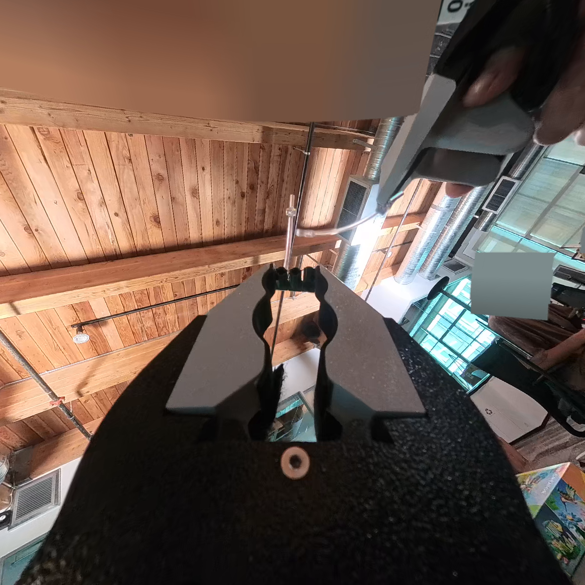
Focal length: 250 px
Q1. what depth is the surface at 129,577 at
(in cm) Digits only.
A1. 4

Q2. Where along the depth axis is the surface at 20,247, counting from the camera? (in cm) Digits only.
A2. 192

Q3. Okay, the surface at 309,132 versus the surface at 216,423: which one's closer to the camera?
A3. surface at 216,423

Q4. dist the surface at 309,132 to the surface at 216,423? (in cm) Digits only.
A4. 242

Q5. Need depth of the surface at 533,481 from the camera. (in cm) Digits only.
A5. 48

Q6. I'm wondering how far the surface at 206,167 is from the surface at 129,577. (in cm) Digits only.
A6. 270

